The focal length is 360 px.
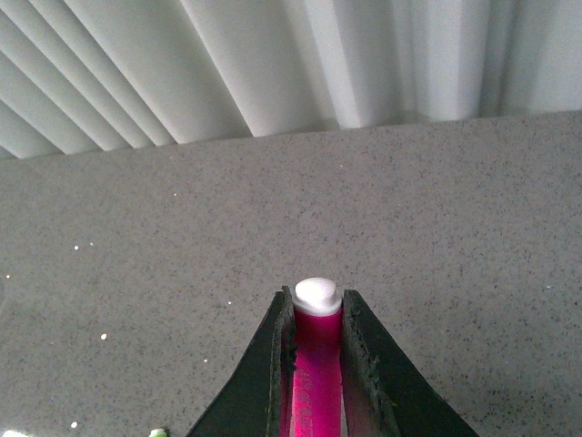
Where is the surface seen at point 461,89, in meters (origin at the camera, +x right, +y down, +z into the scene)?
(0.184, -0.144, 0.388)

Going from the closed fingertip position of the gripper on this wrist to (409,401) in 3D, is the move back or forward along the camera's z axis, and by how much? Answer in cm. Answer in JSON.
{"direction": "back", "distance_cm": 3.7}

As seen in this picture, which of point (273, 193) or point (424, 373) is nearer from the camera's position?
point (424, 373)

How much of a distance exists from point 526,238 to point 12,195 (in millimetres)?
784

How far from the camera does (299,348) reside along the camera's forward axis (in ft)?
0.307

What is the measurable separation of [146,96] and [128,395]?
0.368 metres

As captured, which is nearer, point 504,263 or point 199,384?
point 504,263

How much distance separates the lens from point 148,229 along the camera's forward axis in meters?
0.481

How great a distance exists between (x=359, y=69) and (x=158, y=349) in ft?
1.220

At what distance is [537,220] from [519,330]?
0.106 m

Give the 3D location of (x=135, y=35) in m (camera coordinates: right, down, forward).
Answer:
(-0.181, -0.219, 0.419)

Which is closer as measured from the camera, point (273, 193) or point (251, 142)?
point (273, 193)

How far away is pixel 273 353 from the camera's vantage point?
7.3 centimetres

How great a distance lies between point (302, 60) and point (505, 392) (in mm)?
395

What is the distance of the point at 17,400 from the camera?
0.389 metres

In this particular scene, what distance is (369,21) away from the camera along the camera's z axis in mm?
370

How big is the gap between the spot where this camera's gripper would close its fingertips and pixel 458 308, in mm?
245

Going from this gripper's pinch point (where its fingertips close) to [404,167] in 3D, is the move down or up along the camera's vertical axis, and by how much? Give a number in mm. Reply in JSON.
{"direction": "up", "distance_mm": 85}

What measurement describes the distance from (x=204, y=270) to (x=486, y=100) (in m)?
0.375

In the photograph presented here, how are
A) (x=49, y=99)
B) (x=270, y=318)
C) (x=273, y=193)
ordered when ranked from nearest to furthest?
(x=270, y=318), (x=273, y=193), (x=49, y=99)

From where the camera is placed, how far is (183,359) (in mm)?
357

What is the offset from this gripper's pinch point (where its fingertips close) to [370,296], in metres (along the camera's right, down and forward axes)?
(0.065, 0.045, 0.231)

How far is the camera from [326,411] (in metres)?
0.102

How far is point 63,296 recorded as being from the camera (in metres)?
0.459

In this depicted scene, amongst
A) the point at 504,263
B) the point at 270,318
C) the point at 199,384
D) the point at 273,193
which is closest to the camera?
the point at 270,318

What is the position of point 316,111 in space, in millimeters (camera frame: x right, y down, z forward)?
(36, -154, 501)

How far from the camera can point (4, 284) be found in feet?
1.667
